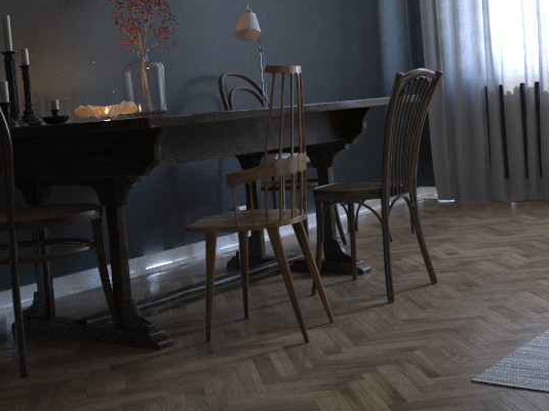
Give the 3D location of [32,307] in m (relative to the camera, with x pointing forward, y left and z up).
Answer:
(3.22, 0.86, -0.36)

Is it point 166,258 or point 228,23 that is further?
point 228,23

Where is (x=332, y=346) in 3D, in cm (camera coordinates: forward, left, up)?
(273, -17, -42)

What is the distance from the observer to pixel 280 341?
9.30 feet

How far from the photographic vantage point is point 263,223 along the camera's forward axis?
277cm

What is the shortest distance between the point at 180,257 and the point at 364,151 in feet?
6.07

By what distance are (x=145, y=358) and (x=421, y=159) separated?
13.0 feet

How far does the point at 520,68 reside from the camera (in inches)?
225

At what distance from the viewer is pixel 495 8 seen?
226 inches

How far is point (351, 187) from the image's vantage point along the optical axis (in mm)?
3440

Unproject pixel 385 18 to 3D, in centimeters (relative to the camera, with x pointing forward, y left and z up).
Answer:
(603, -74, 124)

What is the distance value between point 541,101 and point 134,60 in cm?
268

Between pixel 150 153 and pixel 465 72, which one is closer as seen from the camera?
pixel 150 153

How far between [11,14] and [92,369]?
1.67 metres

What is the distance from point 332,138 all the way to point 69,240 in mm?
1207

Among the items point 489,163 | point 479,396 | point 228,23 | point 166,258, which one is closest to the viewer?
point 479,396

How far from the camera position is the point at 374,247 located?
4461mm

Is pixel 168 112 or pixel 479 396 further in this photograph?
pixel 168 112

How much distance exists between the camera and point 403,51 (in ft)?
20.4

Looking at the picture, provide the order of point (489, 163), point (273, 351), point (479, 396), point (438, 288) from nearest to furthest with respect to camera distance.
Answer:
point (479, 396) → point (273, 351) → point (438, 288) → point (489, 163)

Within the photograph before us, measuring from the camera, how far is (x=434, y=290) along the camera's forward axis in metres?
3.40

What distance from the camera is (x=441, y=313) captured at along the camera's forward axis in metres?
3.05

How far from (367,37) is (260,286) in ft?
8.67
